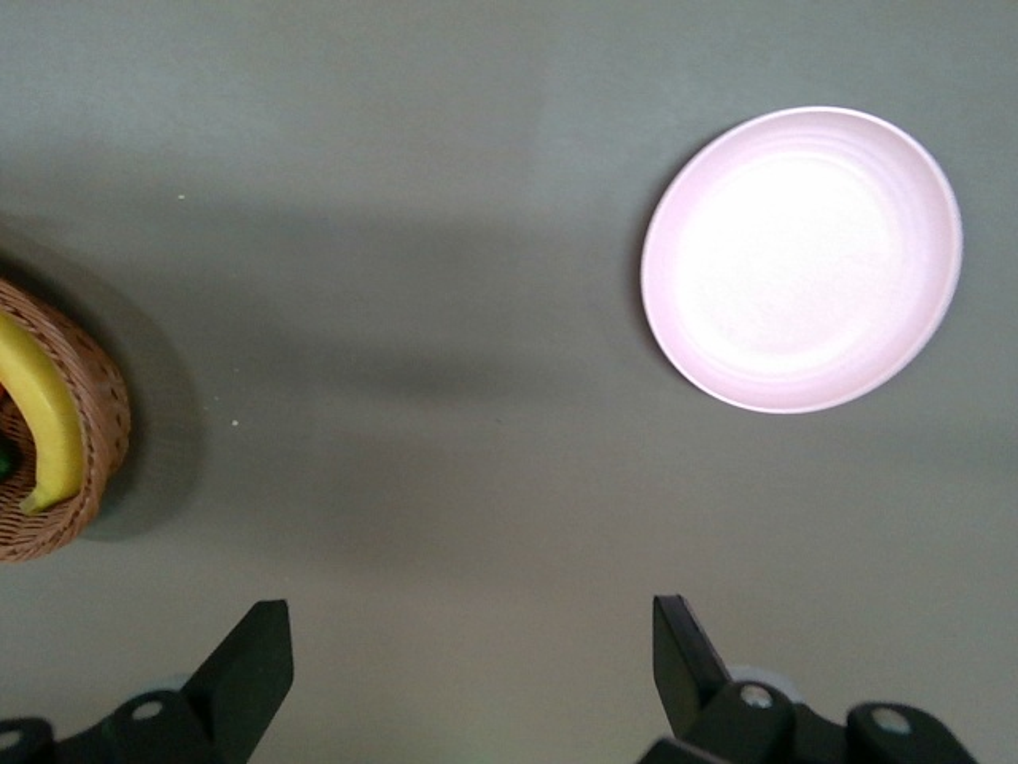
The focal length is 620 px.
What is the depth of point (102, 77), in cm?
43.2
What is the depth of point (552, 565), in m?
0.507
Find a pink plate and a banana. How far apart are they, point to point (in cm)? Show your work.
Pink plate: pixel (804, 245), depth: about 40.6 cm
Banana: pixel (29, 378), depth: about 44.7 cm
Offset across the image: about 55.4 cm
Depth offset = 44.7 - 40.6 = 4.1 cm
Distance = sqrt(offset across the image^2 + depth offset^2) = sqrt(55.4^2 + 4.1^2) = 55.6 cm
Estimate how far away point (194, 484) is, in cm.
52.4
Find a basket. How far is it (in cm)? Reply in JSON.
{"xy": [93, 378], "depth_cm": 46.7}
